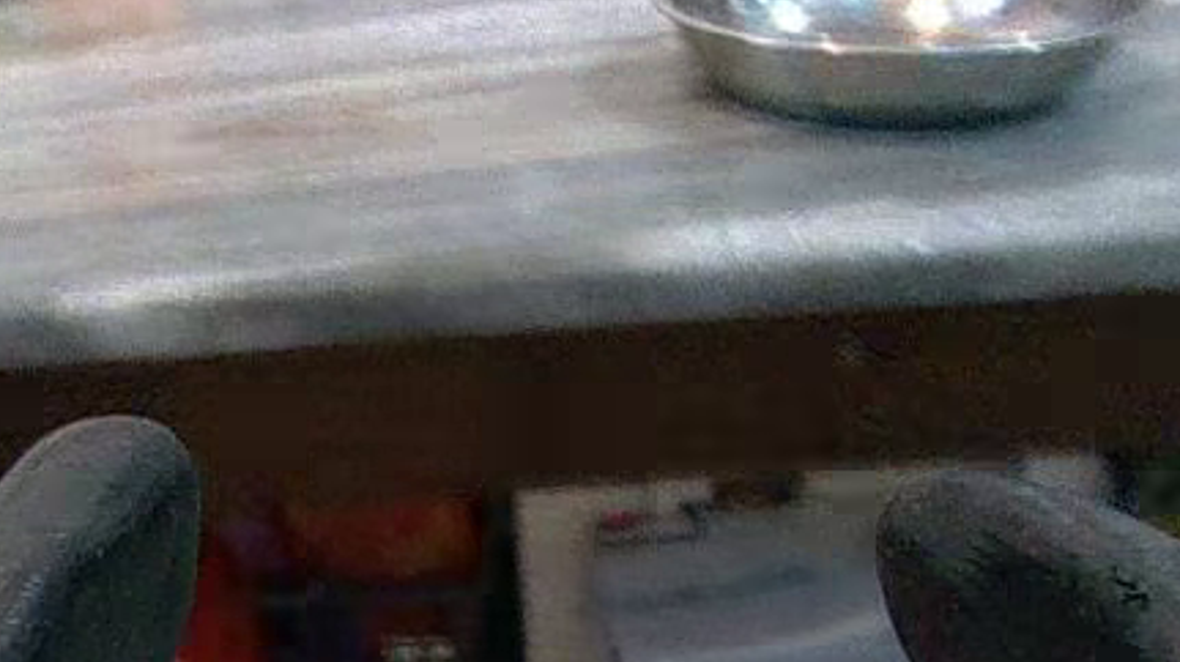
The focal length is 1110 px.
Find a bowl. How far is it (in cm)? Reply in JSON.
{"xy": [759, 9], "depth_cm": 38.9}
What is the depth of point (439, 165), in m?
0.340
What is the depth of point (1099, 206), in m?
0.285
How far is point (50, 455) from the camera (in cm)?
9.0
